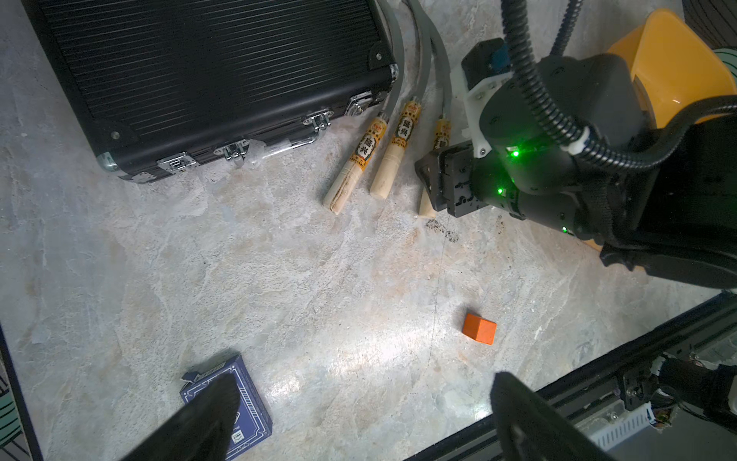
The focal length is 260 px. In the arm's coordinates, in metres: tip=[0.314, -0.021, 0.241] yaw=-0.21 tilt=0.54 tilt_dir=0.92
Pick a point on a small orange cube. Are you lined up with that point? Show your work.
Small orange cube: at (478, 328)
Spot straight below the gripper: (317, 281)
Error right in the image ≈ 0.219 m
Error up in the image ≈ -0.066 m
Image right, in the arm's axes = (cos(yaw), sin(yaw)) = (cos(-0.21), sin(-0.21)) = (0.978, -0.208)
Image up, in the arm's axes = (-sin(yaw), cos(yaw)) = (0.208, 0.978)
Move = error right × image right + error up × image up = 0.219 × (0.978, -0.208) + (-0.066) × (0.208, 0.978) = (0.200, -0.110) m
Target = tip + move = (0.314, -0.021) + (0.200, -0.110) = (0.514, -0.131) m
Distance to move = √(0.200² + (-0.110)²) = 0.228 m
Lined up (within 0.02 m)? 0.228 ≥ 0.02, so no
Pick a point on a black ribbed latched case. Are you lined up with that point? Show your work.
Black ribbed latched case: at (219, 72)
Spot straight below the gripper: (317, 281)
Error right in the image ≈ -0.093 m
Error up in the image ≈ 0.194 m
Image right, in the arm's axes = (cos(yaw), sin(yaw)) = (cos(-0.21), sin(-0.21)) = (0.978, -0.208)
Image up, in the arm's axes = (-sin(yaw), cos(yaw)) = (0.208, 0.978)
Move = error right × image right + error up × image up = -0.093 × (0.978, -0.208) + 0.194 × (0.208, 0.978) = (-0.051, 0.209) m
Target = tip + move = (0.314, -0.021) + (-0.051, 0.209) = (0.263, 0.188) m
Distance to move = √((-0.051)² + 0.209²) = 0.215 m
Lined up (within 0.02 m)? 0.215 ≥ 0.02, so no
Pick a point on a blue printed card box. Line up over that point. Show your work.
Blue printed card box: at (251, 407)
Spot straight below the gripper: (317, 281)
Error right in the image ≈ -0.073 m
Error up in the image ≈ -0.125 m
Image right, in the arm's axes = (cos(yaw), sin(yaw)) = (cos(-0.21), sin(-0.21)) = (0.978, -0.208)
Image up, in the arm's axes = (-sin(yaw), cos(yaw)) = (0.208, 0.978)
Move = error right × image right + error up × image up = -0.073 × (0.978, -0.208) + (-0.125) × (0.208, 0.978) = (-0.097, -0.107) m
Target = tip + move = (0.314, -0.021) + (-0.097, -0.107) = (0.217, -0.128) m
Distance to move = √((-0.097)² + (-0.107)²) = 0.144 m
Lined up before moving (within 0.02 m)? 0.144 ≥ 0.02, so no
